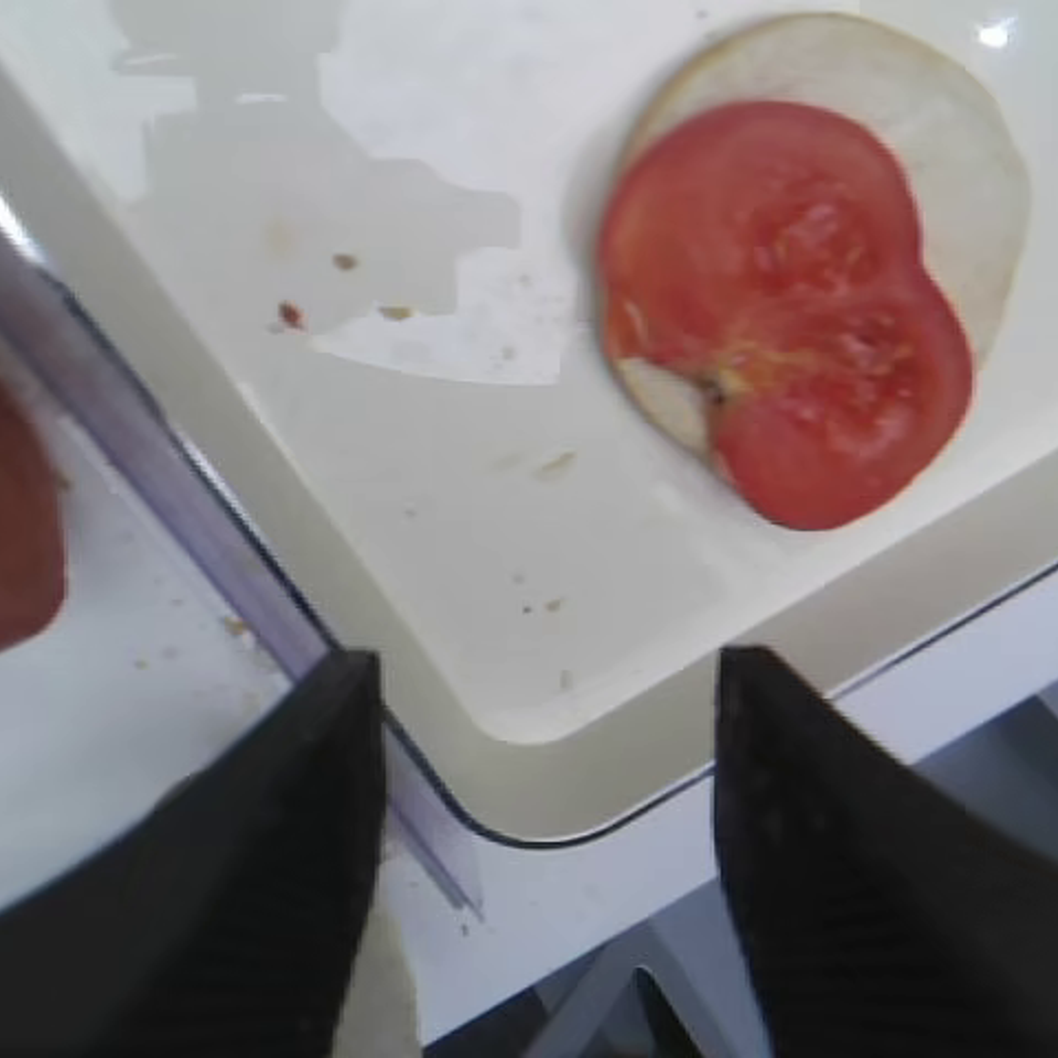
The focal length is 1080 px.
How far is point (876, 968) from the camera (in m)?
0.070
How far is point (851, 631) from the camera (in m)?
0.258
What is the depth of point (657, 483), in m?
0.244
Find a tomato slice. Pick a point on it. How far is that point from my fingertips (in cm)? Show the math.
Where the fingertips would meet: pixel (554, 727), depth ~ 12.1 cm
Tomato slice: pixel (765, 276), depth ~ 20.6 cm
Ahead = object depth - fingertip depth = 20.6 - 12.1 = 8.5 cm
Right of the fingertips ~ 4.1 cm
Down from the fingertips ~ -6.6 cm
Straight-line distance = sqrt(ahead**2 + right**2 + down**2) = sqrt(8.5**2 + 4.1**2 + (-6.6)**2) = 11.5 cm
